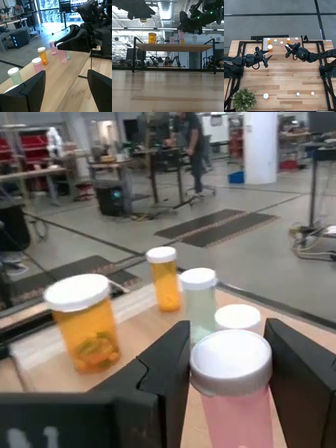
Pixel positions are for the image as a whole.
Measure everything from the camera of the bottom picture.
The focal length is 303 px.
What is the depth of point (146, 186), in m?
5.22
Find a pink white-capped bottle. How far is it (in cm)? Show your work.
Location: (232, 391)
Opposite edges: (197, 389), (269, 388)
Size in pixels = √((269 − 197)² + (389 − 388)²) = 72 px
Real size ≈ 2.2 cm
Distance = focal length × real size / size in pixels = 303 × 2.2 / 72 = 9.3 cm
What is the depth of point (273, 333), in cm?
9.3
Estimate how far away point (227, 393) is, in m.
0.09
